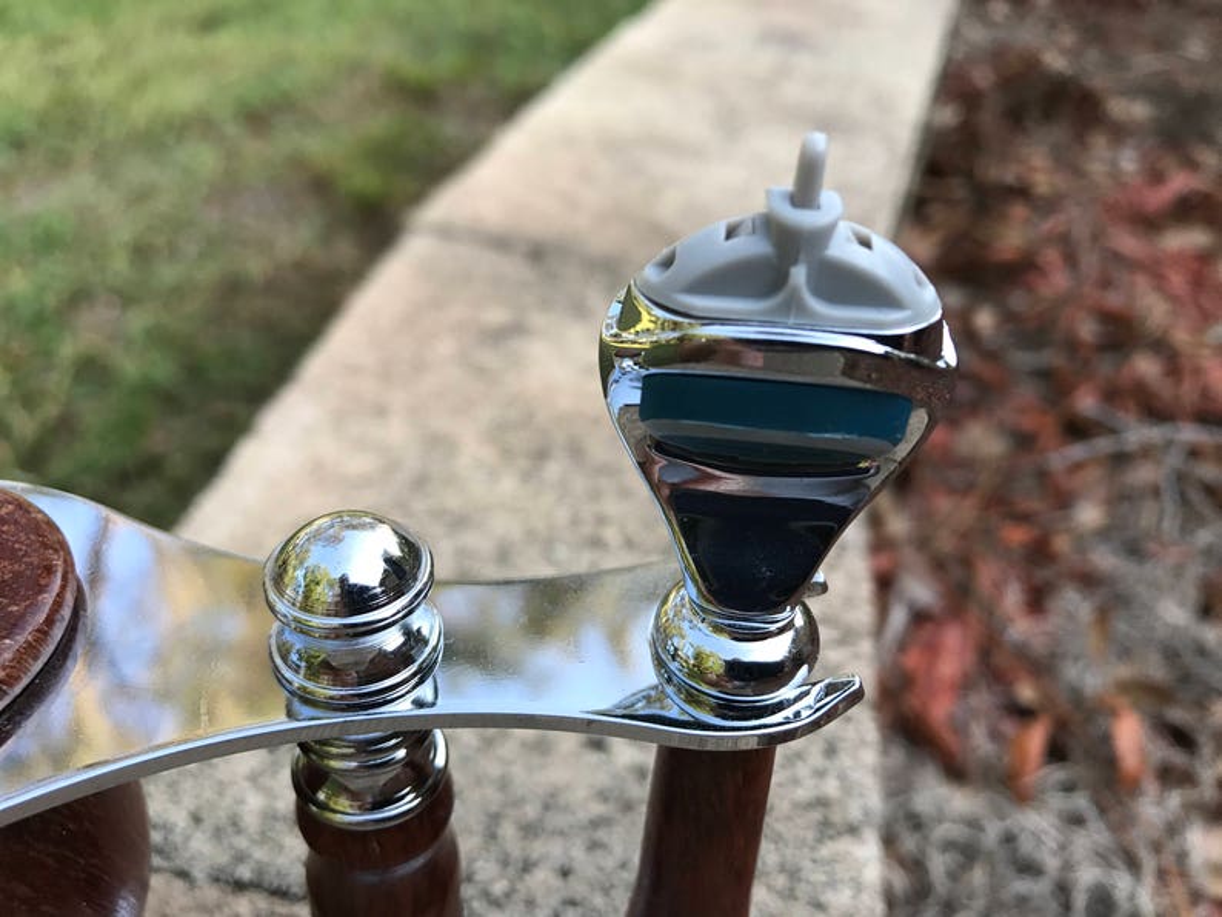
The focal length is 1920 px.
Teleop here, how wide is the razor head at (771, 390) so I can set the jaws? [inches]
Maybe 1.0 inches.
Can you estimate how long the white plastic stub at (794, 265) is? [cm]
close to 2.1 centimeters
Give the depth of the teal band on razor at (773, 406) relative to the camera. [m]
0.143 meters or so.
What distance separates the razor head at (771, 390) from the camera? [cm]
Estimated at 14.2 centimeters.
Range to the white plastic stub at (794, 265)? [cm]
14.2 centimeters.
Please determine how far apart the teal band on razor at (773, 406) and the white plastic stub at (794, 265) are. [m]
Roughly 0.011 meters.
